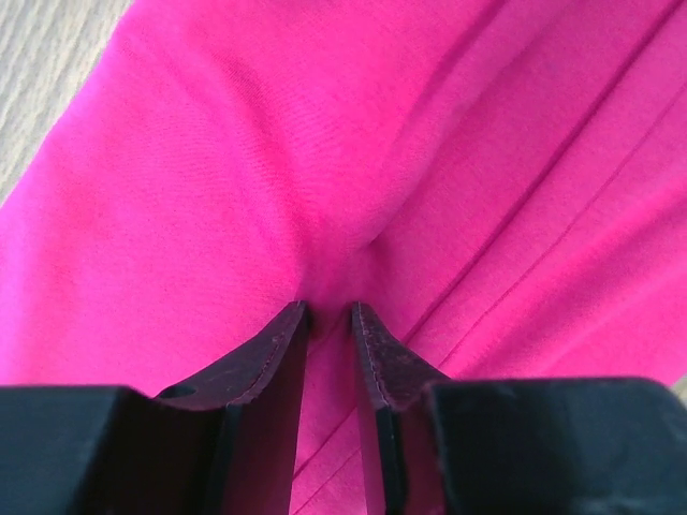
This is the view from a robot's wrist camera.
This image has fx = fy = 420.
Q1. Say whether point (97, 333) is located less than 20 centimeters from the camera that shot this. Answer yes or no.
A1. yes

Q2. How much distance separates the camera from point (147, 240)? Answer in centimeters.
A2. Close to 14.7 centimeters.

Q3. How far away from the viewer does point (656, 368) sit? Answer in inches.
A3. It's roughly 6.0 inches from the lens.

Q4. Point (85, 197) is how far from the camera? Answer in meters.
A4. Close to 0.144 meters.

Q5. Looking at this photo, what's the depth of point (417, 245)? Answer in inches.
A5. About 5.7 inches.

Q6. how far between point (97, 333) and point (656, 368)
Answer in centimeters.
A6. approx 20.5 centimeters

